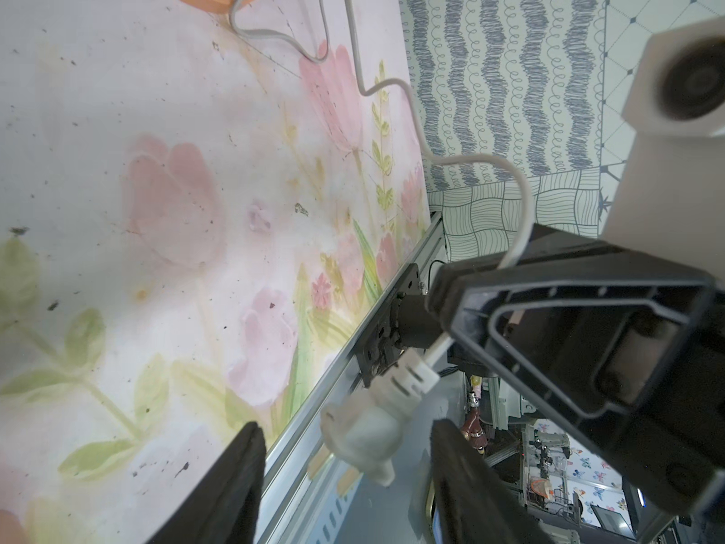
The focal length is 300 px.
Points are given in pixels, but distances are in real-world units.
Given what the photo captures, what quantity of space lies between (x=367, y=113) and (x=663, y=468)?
1.182 feet

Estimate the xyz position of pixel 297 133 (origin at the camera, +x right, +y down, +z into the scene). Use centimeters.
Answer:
(-5.5, -10.8, 24.8)

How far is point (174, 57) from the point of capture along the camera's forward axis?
0.159 m

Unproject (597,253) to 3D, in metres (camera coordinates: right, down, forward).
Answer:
(0.085, -0.007, 0.115)

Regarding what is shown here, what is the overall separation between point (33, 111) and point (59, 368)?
96mm

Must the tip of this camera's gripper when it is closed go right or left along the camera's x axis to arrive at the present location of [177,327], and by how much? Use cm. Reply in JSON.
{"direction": "left", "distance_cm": 9.6}

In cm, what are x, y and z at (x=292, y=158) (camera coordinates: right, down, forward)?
(-5.7, -8.7, 24.4)

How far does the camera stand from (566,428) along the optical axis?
0.357ft

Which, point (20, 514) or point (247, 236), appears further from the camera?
point (247, 236)

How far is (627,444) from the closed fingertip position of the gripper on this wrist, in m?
0.096

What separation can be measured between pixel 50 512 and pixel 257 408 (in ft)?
0.345

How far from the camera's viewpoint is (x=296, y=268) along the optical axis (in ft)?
0.804

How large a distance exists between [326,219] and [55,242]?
0.192 metres

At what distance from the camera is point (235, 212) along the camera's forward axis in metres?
0.193

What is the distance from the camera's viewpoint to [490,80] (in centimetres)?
51.4

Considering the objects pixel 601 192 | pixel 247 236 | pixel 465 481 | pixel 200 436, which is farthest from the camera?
pixel 601 192

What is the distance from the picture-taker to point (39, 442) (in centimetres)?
11.3

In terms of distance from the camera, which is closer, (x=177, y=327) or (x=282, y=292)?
(x=177, y=327)

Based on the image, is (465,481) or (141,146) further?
(141,146)

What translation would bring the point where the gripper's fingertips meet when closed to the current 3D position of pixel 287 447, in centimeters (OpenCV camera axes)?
(-5.3, 7.8, 13.9)

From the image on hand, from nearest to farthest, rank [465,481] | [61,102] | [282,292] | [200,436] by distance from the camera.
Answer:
[465,481] < [61,102] < [200,436] < [282,292]

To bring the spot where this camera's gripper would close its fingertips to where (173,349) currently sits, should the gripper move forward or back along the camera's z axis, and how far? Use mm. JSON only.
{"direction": "forward", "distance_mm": 62}

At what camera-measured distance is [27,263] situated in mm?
109

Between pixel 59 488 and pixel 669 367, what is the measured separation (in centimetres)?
22.8

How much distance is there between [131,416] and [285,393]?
0.353ft

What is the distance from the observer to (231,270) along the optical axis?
191mm

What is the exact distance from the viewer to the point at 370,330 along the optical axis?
0.341m
